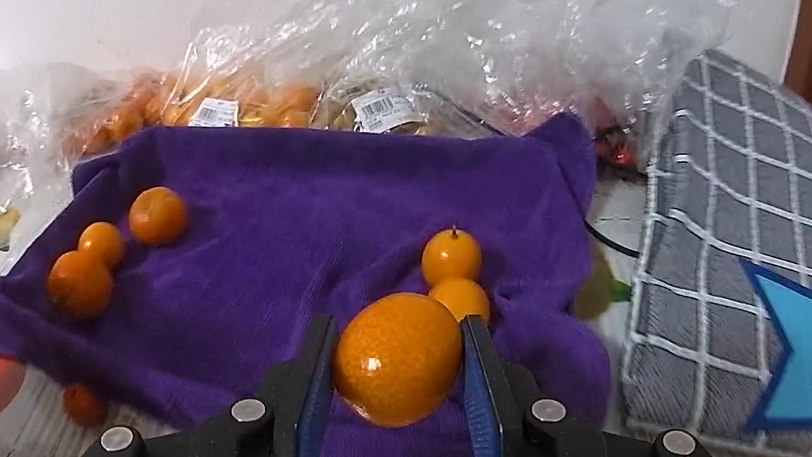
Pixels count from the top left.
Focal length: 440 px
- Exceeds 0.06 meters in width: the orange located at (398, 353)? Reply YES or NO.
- NO
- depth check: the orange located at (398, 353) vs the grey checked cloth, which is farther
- the grey checked cloth
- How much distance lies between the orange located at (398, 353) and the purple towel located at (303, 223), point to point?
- 0.196 meters
